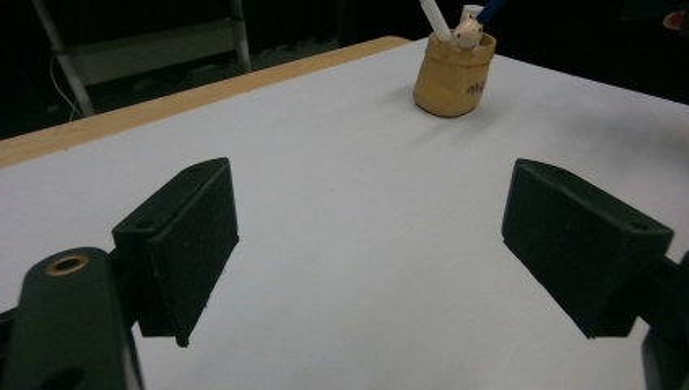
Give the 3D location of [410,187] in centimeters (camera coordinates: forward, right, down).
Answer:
(30.1, 5.7, -0.6)

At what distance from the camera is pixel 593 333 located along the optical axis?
80mm

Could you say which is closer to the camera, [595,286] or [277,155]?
[595,286]

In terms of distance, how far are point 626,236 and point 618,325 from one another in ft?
0.08

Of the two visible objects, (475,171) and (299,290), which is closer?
(299,290)

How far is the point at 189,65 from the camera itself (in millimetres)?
2034

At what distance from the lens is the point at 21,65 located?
51.49 inches

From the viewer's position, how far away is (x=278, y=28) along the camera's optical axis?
7.750 ft

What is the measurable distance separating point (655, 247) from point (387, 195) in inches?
8.74

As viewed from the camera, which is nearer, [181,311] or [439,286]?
[181,311]

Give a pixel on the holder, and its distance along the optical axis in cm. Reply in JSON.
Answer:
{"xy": [454, 73], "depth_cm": 37.2}

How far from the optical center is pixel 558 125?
399mm

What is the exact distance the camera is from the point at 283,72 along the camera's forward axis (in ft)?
1.76

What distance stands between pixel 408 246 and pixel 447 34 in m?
0.23

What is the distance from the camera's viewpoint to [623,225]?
7.1 centimetres

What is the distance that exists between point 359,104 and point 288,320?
0.944ft

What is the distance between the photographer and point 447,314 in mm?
207

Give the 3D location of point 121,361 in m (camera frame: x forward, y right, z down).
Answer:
(0.047, -0.030, 0.023)
